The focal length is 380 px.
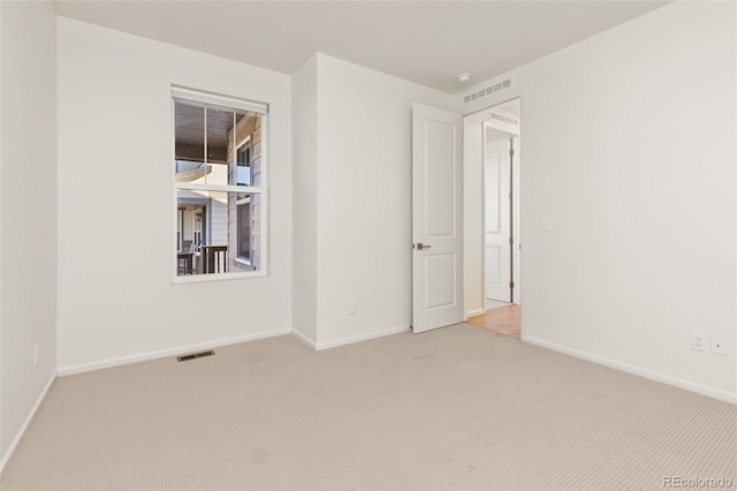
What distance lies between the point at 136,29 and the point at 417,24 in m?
2.17

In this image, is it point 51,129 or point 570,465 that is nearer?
point 570,465

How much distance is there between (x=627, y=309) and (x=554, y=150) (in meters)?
1.42

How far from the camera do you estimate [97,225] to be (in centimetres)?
287

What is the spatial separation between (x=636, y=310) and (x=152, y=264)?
377 centimetres

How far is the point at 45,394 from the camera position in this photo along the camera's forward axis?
2.38m

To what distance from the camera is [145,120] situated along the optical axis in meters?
3.06

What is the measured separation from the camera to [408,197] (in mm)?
3957

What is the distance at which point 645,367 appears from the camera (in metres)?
2.73

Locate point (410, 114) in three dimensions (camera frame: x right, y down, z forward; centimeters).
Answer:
(44, -137, 396)

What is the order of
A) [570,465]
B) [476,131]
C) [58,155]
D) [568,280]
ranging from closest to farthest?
[570,465] → [58,155] → [568,280] → [476,131]

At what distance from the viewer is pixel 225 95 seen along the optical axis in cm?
344

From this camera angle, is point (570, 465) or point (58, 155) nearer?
point (570, 465)

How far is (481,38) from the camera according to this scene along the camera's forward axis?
9.99 feet

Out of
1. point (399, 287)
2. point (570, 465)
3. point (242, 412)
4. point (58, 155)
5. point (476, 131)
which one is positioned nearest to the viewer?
point (570, 465)

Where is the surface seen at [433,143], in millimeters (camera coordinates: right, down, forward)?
(673, -1054, 3906)

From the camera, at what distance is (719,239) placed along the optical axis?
2379mm

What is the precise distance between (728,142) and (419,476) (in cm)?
268

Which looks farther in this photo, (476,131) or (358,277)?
(476,131)

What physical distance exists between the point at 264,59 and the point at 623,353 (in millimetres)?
3855

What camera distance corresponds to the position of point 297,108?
145 inches

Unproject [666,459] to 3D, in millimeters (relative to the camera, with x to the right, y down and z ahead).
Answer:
(1368, 982, 1735)

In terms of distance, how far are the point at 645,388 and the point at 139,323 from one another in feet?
12.3
